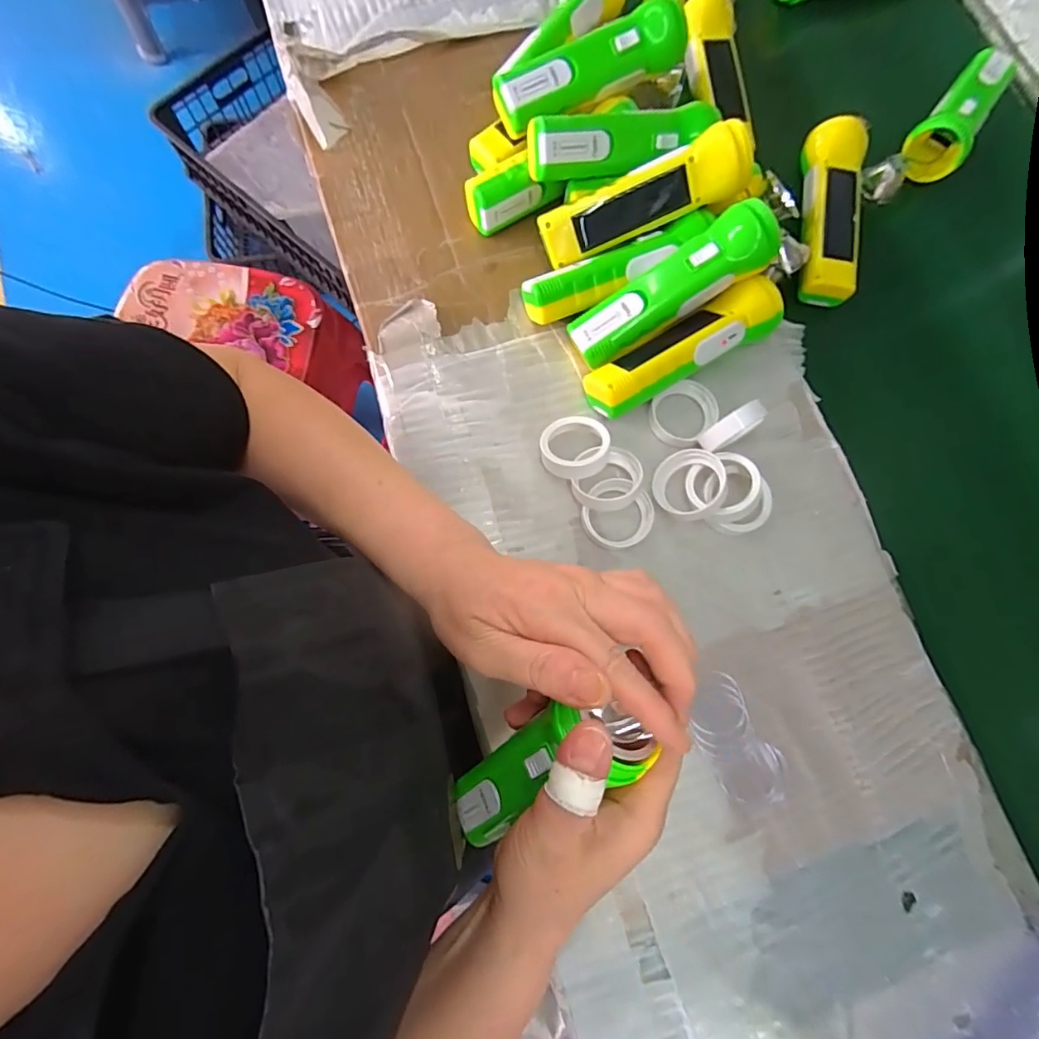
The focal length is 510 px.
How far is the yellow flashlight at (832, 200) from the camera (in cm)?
43.2
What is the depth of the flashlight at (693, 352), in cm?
40.6
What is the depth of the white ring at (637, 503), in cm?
38.8
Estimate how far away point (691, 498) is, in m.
0.369
